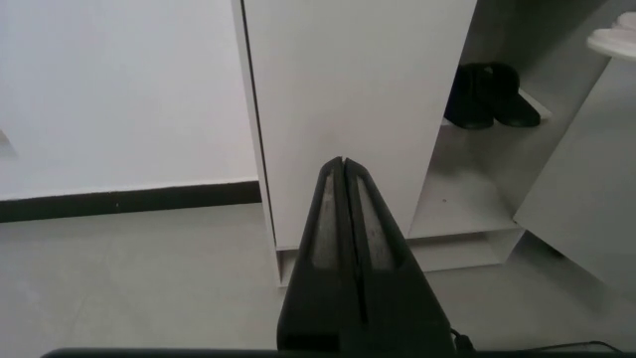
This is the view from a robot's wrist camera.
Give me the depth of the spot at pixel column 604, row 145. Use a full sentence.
The estimated depth of the spot at pixel column 604, row 145 from the camera is 503 mm.

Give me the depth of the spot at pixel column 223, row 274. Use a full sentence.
The estimated depth of the spot at pixel column 223, row 274 from the camera is 762 mm.

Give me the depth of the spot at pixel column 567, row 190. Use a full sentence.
The estimated depth of the spot at pixel column 567, row 190 from the camera is 573 mm.

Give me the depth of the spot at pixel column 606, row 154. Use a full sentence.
The estimated depth of the spot at pixel column 606, row 154 from the camera is 505 mm.

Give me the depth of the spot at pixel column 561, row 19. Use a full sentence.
The estimated depth of the spot at pixel column 561, row 19 from the camera is 551 mm.

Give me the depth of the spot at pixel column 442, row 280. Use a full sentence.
The estimated depth of the spot at pixel column 442, row 280 from the camera is 761 mm.

